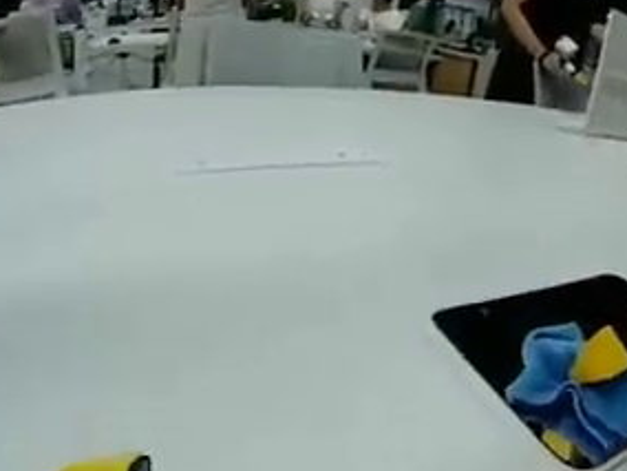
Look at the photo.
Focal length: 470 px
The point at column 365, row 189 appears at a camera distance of 0.579 m.
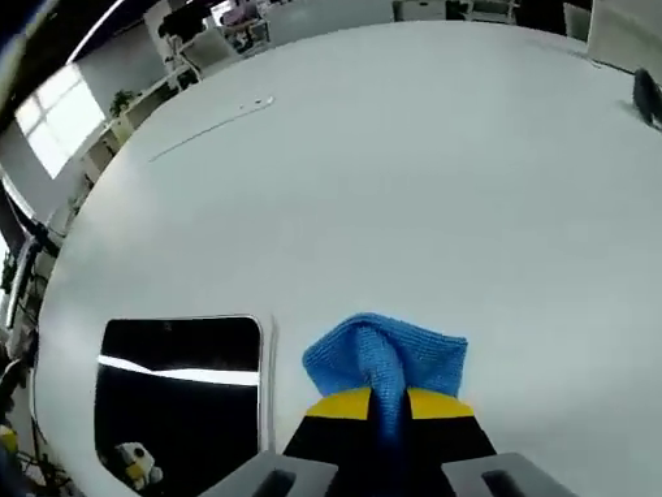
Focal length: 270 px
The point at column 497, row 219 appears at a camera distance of 0.158 m.
